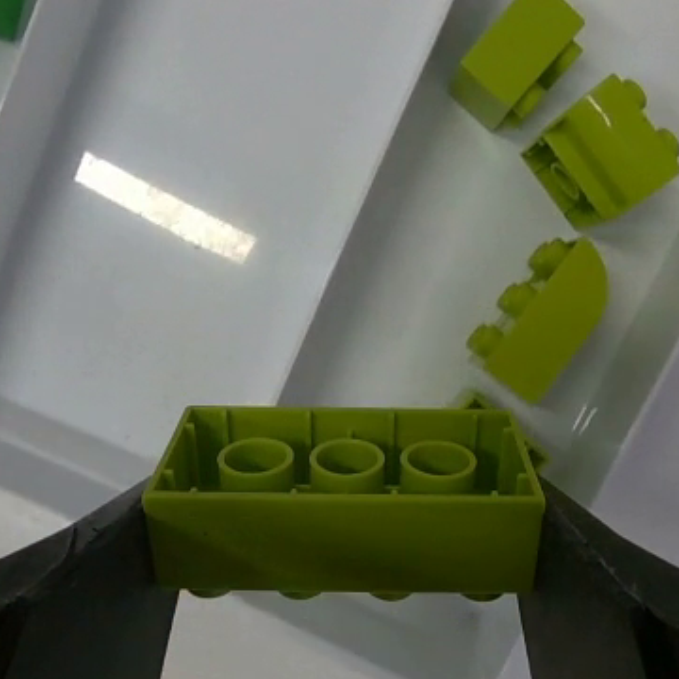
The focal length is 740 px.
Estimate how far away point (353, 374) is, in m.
0.247
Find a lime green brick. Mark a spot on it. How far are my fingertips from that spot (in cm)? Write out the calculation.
Where the fingertips would meet: at (348, 488), depth ≈ 14.9 cm
Lime green brick: at (525, 51), depth ≈ 20.5 cm
Forward = object depth − fingertip depth = 20.5 − 14.9 = 5.6 cm
Right of the fingertips ≈ 4.7 cm
Down from the fingertips ≈ -11.4 cm
Distance = √(forward² + right² + down²) = √(5.6² + 4.7² + (-11.4)²) = 13.5 cm
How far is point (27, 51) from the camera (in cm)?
20.3
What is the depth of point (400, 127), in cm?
23.6
